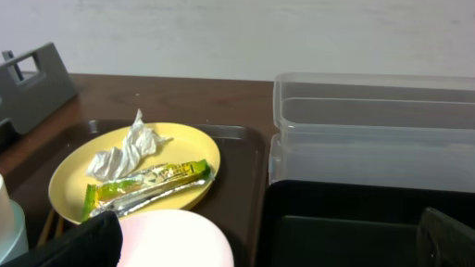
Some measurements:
Q: Give the up/down error between the gripper's forward axis and the white bowl located at x=176, y=248, measured in the wrist camera view.
A) down 13cm
B) up 13cm
A: A) down 13cm
Q: Figure out whether the white bowl located at x=176, y=248 lies left or right of the hand.
A) left
B) right
A: A) left
Q: Project the fingertip-to-white bowl located at x=176, y=248 vector onto the approach axis: how long is it?
A) 11cm
B) 7cm
C) 19cm
D) 33cm
A: A) 11cm
